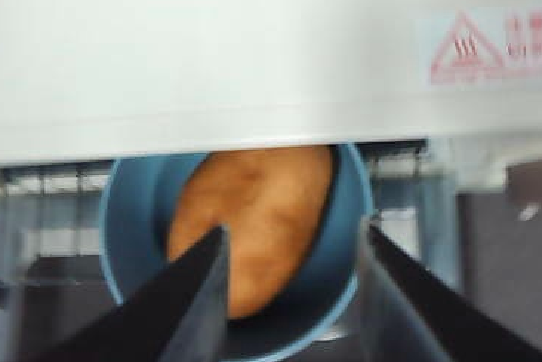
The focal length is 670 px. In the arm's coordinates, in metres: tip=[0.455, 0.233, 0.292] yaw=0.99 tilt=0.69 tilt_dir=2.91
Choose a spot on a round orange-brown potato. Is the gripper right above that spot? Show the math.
Round orange-brown potato: at (253, 226)
Where the gripper would land: (362, 261)
Error right in the picture ~ -0.055 m
Error up in the picture ~ 0.018 m
Picture right, in the arm's axes = (cos(yaw), sin(yaw)) = (cos(0.99), sin(0.99)) = (0.549, 0.836)
Picture up, in the arm's axes = (-sin(yaw), cos(yaw)) = (-0.836, 0.549)
Move = error right * picture right + error up * picture up = -0.055 * (0.549, 0.836) + 0.018 * (-0.836, 0.549) = (-0.045, -0.036) m
Target = tip + move = (0.455, 0.233) + (-0.045, -0.036) = (0.410, 0.197) m
Length of the move = sqrt((-0.045)**2 + (-0.036)**2) = 0.058 m
Lined up (within 0.02 m)? 0.058 >= 0.02, so no
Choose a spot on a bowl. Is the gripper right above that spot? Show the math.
Bowl: at (134, 242)
Where the gripper would land: (362, 261)
Error right in the picture ~ -0.117 m
Error up in the picture ~ 0.013 m
Picture right, in the arm's axes = (cos(yaw), sin(yaw)) = (cos(0.99), sin(0.99)) = (0.549, 0.836)
Picture up, in the arm's axes = (-sin(yaw), cos(yaw)) = (-0.836, 0.549)
Move = error right * picture right + error up * picture up = -0.117 * (0.549, 0.836) + 0.013 * (-0.836, 0.549) = (-0.075, -0.091) m
Target = tip + move = (0.455, 0.233) + (-0.075, -0.091) = (0.380, 0.142) m
Length of the move = sqrt((-0.075)**2 + (-0.091)**2) = 0.118 m
Lined up (within 0.02 m)? 0.118 >= 0.02, so no
